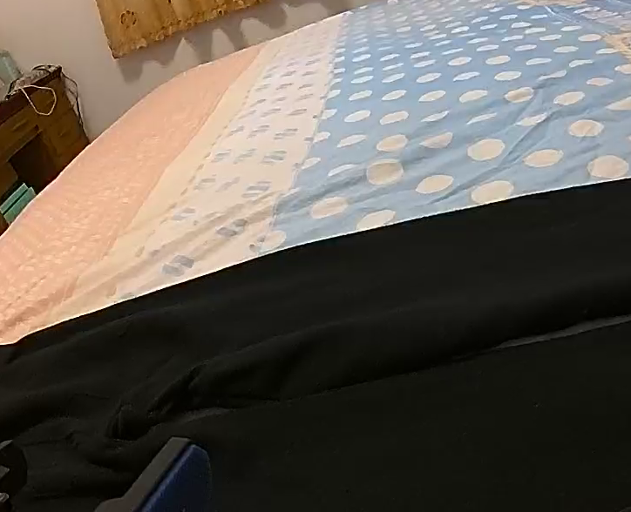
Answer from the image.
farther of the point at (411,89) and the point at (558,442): The point at (411,89).
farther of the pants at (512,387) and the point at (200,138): The point at (200,138).
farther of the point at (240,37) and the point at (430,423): The point at (240,37).
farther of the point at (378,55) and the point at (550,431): The point at (378,55).
